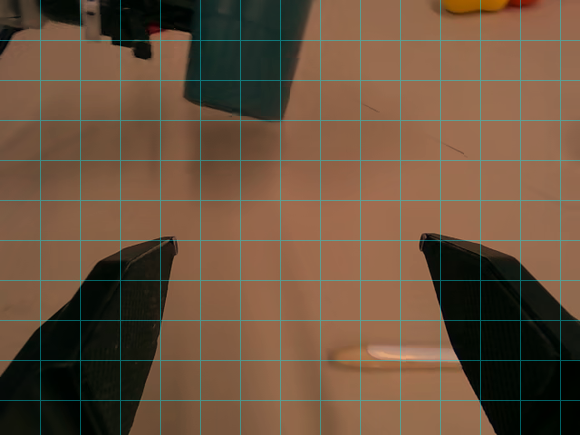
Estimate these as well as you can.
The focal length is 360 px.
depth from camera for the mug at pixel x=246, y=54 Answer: Roughly 8.1 in
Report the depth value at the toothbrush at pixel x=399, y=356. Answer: Roughly 7.5 in
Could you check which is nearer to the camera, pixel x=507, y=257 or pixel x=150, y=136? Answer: Pixel x=507, y=257
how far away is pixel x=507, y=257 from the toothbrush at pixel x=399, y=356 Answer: Roughly 5.4 in
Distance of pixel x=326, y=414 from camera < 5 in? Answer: No
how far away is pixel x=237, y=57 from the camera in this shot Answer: Roughly 8.1 in
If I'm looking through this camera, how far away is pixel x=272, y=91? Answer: Roughly 8.7 in
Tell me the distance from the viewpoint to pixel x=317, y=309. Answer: Roughly 8.6 in
